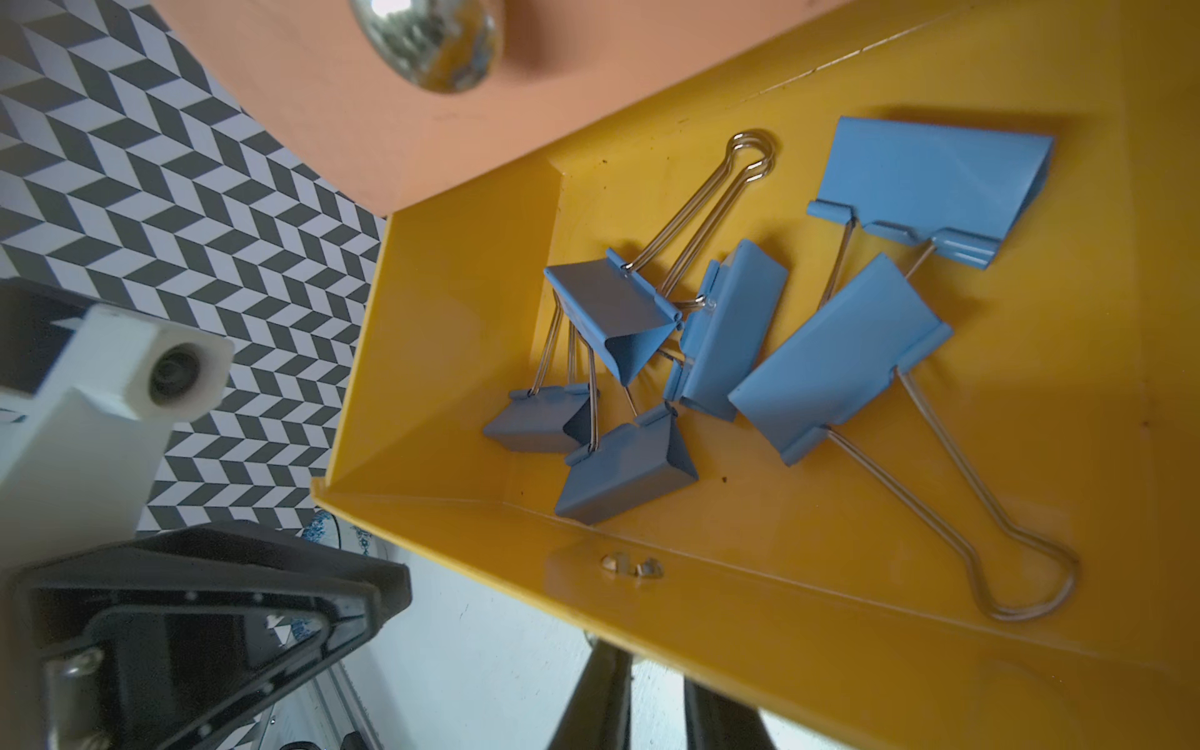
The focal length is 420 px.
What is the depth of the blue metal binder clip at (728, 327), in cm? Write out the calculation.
Real span ≈ 2.6 cm
Edges: (689, 313), (762, 341)
Span in the image = √((762 − 689)² + (341 − 313)²) = 78 px
Distance from the camera = focal length × real span ÷ span in the image = 420 × 2.6 ÷ 78 = 14.0 cm
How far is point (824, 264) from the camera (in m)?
0.131
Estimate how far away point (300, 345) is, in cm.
47.8
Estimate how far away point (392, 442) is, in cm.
16.9
